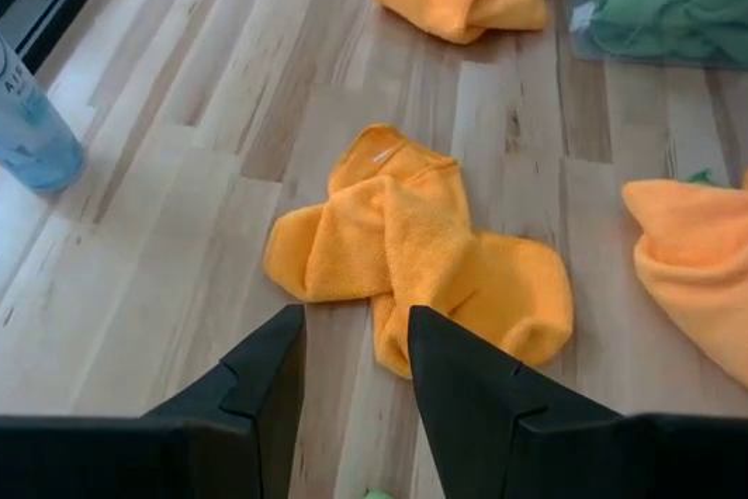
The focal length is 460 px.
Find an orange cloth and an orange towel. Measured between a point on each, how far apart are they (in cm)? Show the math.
Orange cloth: at (384, 245), depth ≈ 31.3 cm
Orange towel: at (435, 14), depth ≈ 43.6 cm
Offset in the image plane ≈ 23.3 cm
Depth offset = 43.6 - 31.3 = 12.3 cm
Straight-line distance = √(offset in the image plane² + depth offset²) = √(23.3² + 12.3²) = 26.3 cm
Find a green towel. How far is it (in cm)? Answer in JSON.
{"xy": [698, 27], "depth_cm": 39.8}
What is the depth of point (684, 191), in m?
0.304
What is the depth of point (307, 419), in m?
0.293
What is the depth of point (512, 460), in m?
0.061
